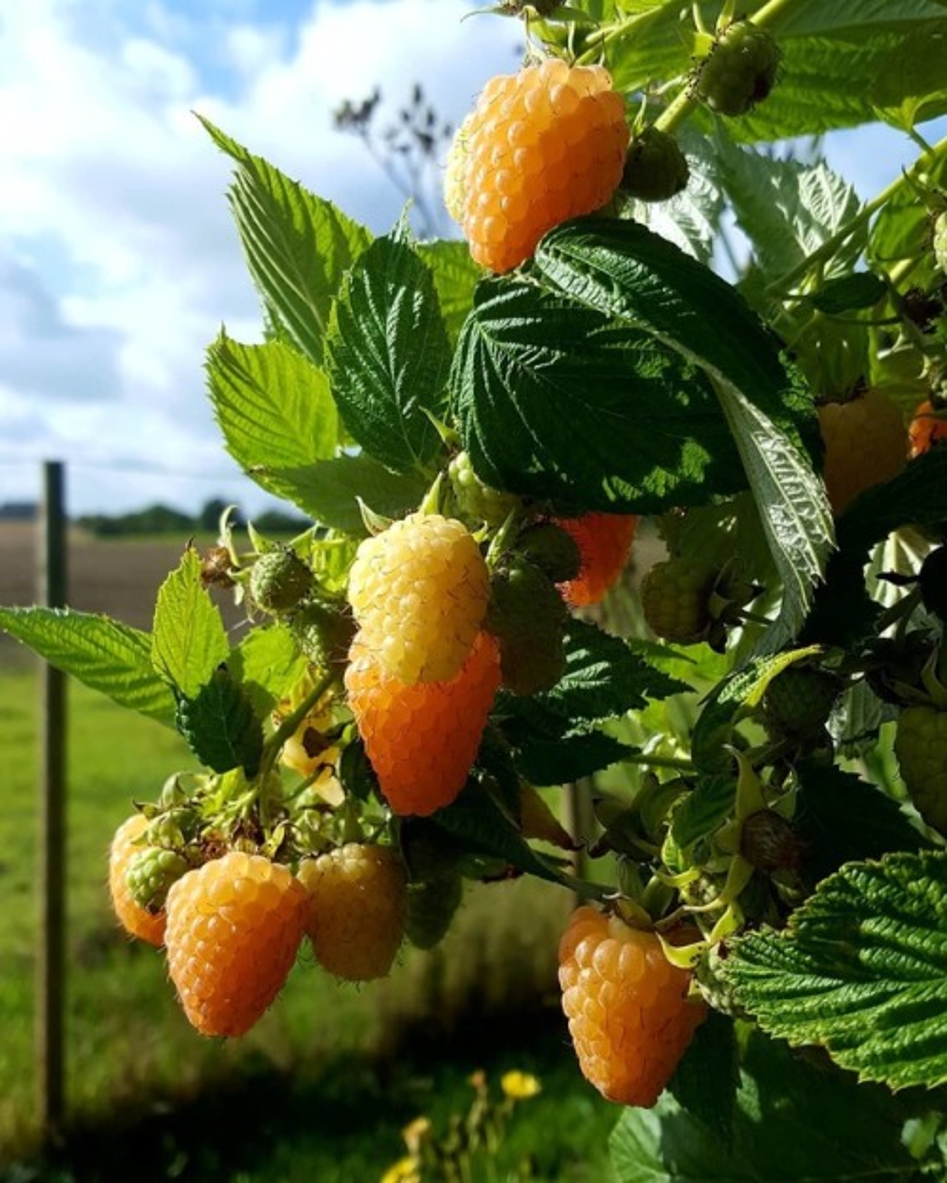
1. Compared with the green leaf near <733, 373>, is the cluster of berries near <252, 917> farther from the camera? Yes or no?
yes
2. How far is the green leaf near <733, 373> to the spot at <826, 1011>? (Unit: mm)
I'd say 78 mm.
3. Tell me the distance from the viewpoint to the thorny stem near <292, 723>. (Unit: mm)
305 mm, roughly.
4. What depth would a depth sensor at the camera report for the spot at <826, 1011>? (Unit: mm)
The camera is 265 mm from the spot at <826, 1011>.
5. Length of the straight line joining the cluster of berries near <252, 917> and the raspberry near <538, 158>? (Unit: mm)
I'd say 109 mm.
6. How far is the raspberry near <538, 158> from where the picture was taken? (Unit: mm)
Looks like 268 mm.
7. For this image, determine the depth of the spot at <383, 612>. (Unit: mm)
About 270 mm.
